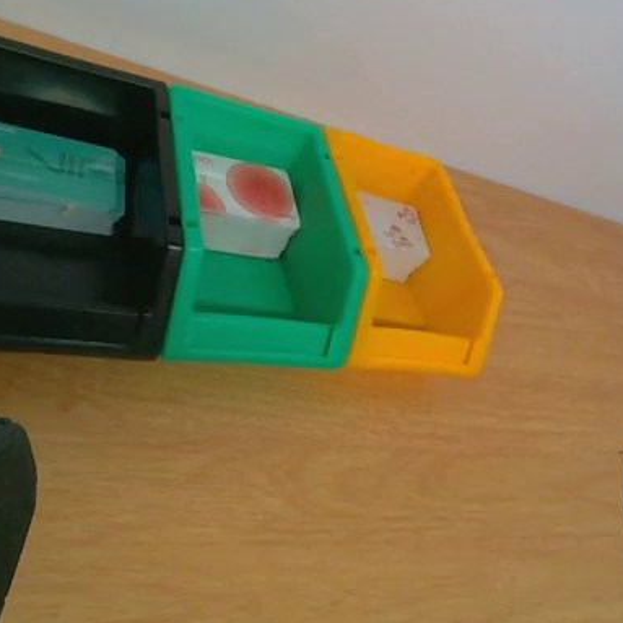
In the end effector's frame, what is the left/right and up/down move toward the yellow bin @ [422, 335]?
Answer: The gripper should go 2.4 inches to the right and 7.2 inches down.
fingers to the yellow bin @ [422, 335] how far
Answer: Estimated at 13.8 inches.
